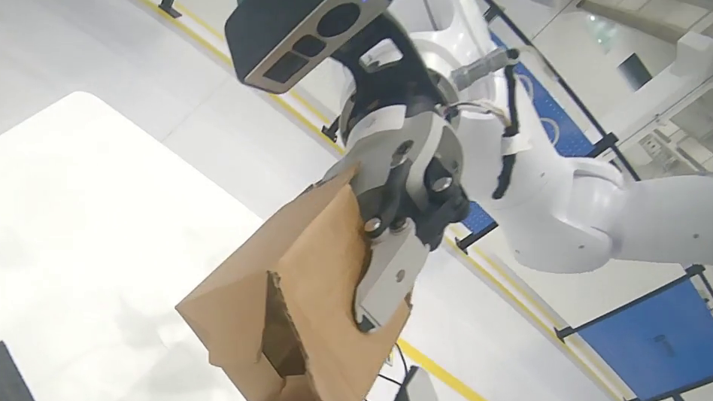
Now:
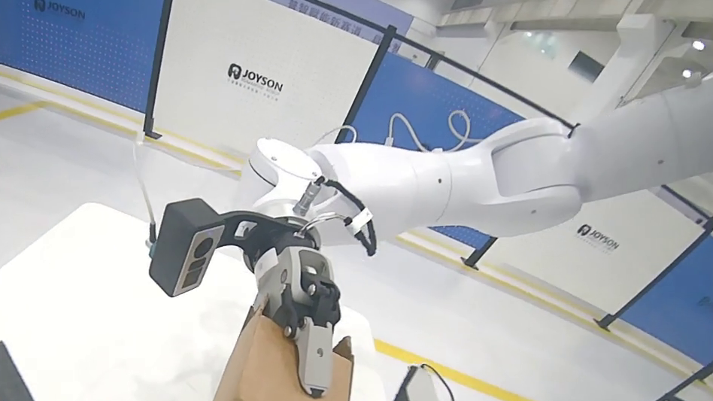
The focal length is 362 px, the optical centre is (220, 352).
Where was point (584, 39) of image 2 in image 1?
[643, 42]
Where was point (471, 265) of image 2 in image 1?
[463, 248]
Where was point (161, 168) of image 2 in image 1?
[176, 57]
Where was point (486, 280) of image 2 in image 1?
[471, 266]
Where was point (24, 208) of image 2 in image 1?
[6, 70]
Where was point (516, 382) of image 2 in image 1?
[467, 371]
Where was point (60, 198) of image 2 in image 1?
[50, 67]
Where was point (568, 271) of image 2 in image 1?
[548, 276]
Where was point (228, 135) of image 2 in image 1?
hidden
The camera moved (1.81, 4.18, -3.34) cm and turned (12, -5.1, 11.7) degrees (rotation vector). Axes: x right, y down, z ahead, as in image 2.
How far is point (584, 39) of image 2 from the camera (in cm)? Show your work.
In image 1: (643, 42)
Lens distortion: too large to triangulate
Estimated depth ≈ 317.9 cm
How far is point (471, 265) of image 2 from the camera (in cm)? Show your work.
In image 1: (463, 248)
Lens distortion: too large to triangulate
Estimated depth ≈ 301.4 cm
